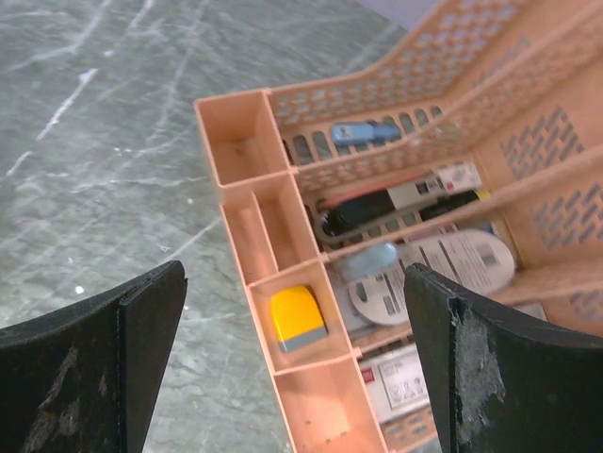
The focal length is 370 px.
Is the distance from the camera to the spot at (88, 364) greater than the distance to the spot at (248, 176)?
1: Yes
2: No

2

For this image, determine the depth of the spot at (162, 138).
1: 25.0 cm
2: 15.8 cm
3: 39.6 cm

3

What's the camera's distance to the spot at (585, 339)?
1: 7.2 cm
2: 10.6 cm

1

